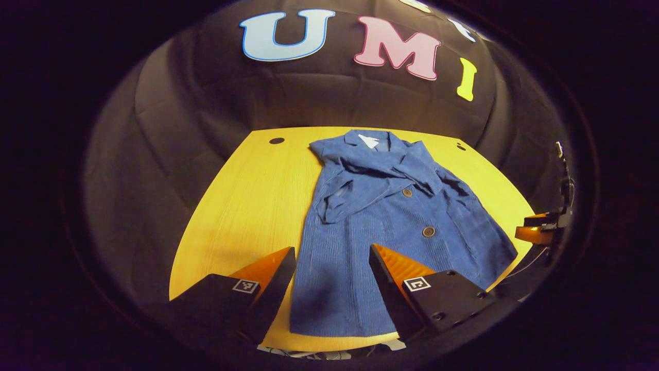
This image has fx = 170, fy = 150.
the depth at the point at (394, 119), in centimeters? 64.1 centimeters
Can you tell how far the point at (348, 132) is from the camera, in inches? 22.3 inches
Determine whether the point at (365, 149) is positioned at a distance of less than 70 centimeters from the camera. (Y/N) Y
